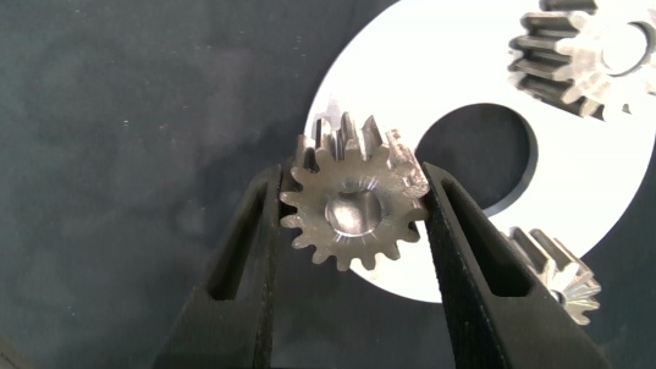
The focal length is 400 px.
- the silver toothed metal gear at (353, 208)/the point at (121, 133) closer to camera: The silver toothed metal gear at (353, 208).
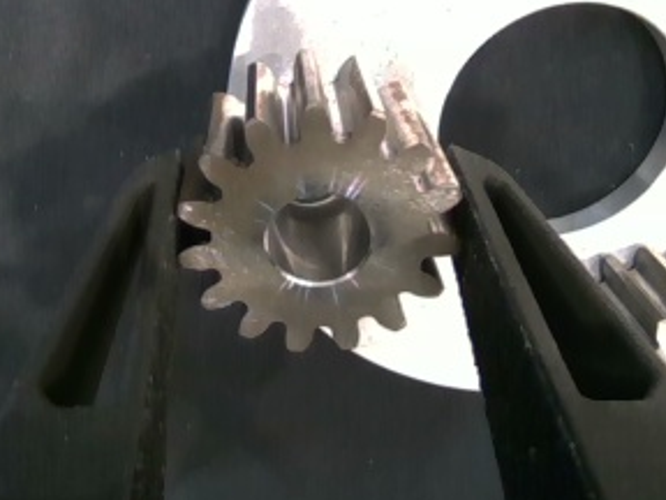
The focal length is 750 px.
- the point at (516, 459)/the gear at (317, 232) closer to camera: The point at (516, 459).
